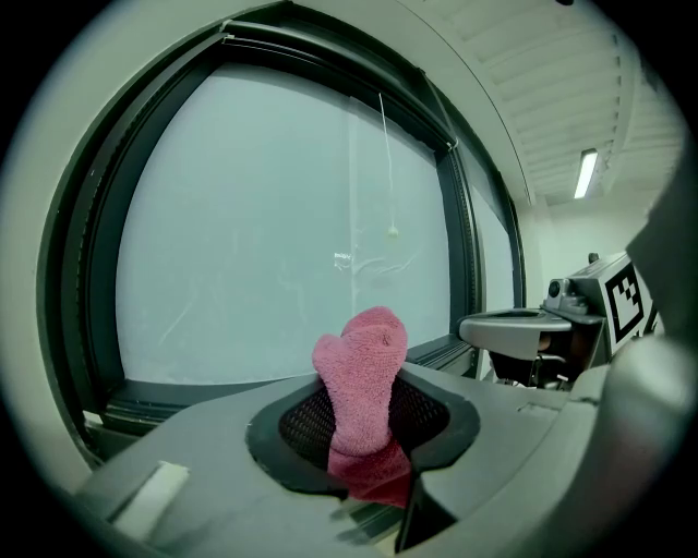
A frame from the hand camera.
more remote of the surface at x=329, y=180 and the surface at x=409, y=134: The surface at x=409, y=134.
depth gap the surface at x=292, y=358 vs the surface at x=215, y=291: 52 mm.
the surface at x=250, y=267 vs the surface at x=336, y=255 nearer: The surface at x=250, y=267.
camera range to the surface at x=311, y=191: 272 mm.
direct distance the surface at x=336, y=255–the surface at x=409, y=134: 566 mm.
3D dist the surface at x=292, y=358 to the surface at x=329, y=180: 331 mm.
